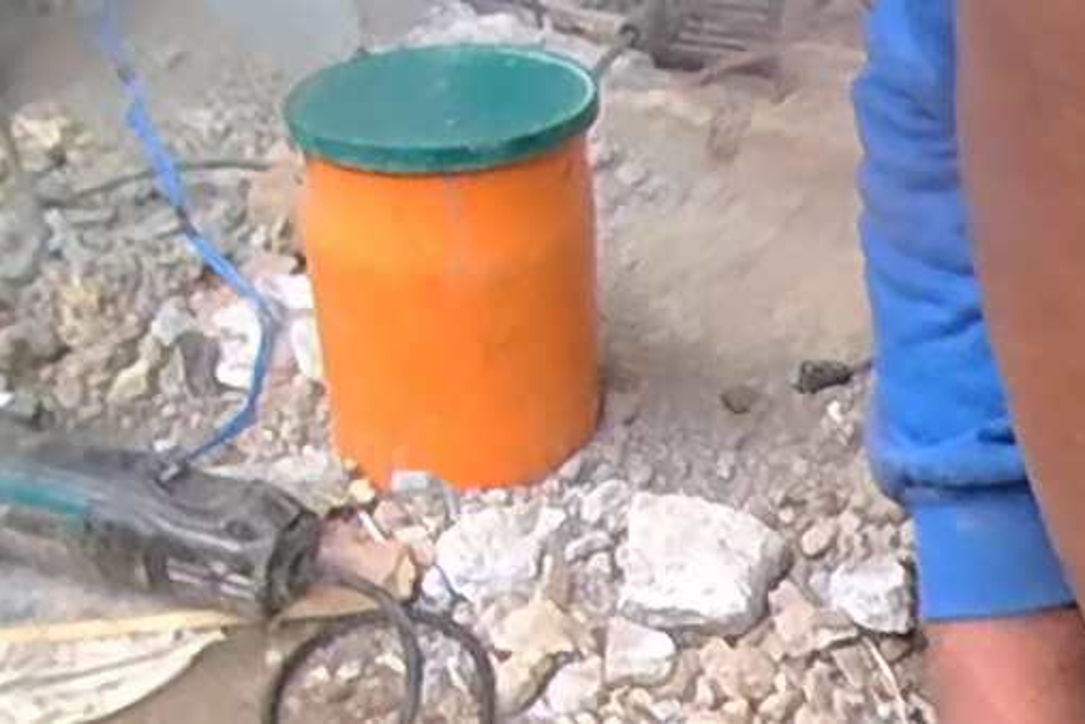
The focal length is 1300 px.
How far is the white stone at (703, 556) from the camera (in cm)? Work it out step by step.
Edge pixels: (615, 555), (791, 555)
Real size: about 8.9 cm
Size in pixels = 791 - 615 = 176 px
Distance from the camera = focal length * real size / size in pixels = 1300 * 8.9 / 176 = 65.7 cm
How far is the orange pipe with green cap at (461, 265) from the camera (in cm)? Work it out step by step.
Edge pixels: (455, 42), (455, 488)
Real size: about 25.8 cm
Size in pixels = 488 - 42 = 446 px
Distance from the camera = focal length * real size / size in pixels = 1300 * 25.8 / 446 = 75.2 cm
